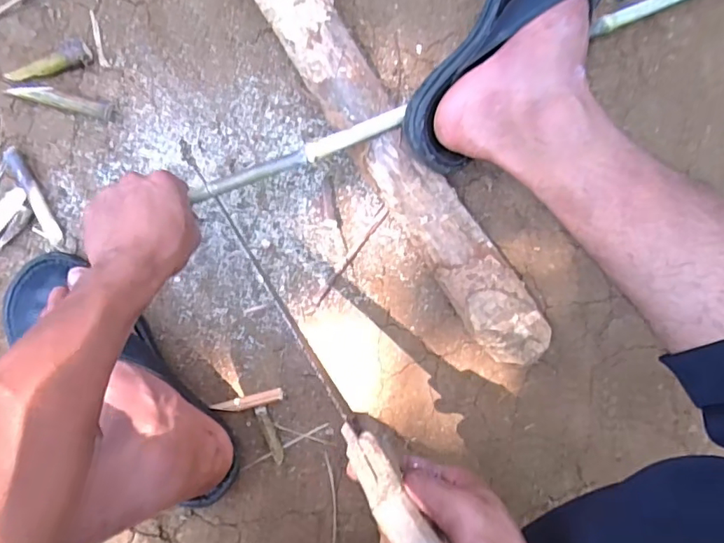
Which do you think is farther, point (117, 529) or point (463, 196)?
point (463, 196)

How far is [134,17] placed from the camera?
532 millimetres

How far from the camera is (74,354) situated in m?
0.320

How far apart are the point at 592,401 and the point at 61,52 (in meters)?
0.659

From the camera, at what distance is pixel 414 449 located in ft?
1.895

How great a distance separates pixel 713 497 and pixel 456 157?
326 mm

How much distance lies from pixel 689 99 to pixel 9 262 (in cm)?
75.0

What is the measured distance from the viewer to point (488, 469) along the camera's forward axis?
0.588 metres

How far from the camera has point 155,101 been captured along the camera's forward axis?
0.537 metres

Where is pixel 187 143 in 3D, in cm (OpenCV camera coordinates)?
(-17.6, -12.9, 53.9)

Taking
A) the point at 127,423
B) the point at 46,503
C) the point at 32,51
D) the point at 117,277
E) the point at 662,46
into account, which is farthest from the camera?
the point at 662,46

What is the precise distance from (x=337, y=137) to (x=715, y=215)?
30.2cm

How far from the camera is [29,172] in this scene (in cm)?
51.3

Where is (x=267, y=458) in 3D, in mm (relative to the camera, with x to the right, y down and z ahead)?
(-99, 196, 560)

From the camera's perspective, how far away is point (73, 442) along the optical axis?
11.80 inches

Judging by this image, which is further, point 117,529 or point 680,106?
point 680,106

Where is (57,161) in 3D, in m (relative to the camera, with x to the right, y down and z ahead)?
(-0.297, -0.107, 0.523)

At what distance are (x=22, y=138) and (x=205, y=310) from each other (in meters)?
0.242

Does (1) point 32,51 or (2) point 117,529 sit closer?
(2) point 117,529

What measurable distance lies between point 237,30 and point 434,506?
0.482m

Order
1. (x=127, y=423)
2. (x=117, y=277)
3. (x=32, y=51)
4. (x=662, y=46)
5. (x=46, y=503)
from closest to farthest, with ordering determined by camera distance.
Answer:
1. (x=46, y=503)
2. (x=117, y=277)
3. (x=127, y=423)
4. (x=32, y=51)
5. (x=662, y=46)

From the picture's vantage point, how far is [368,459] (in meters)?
0.303

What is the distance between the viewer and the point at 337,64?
49.9cm
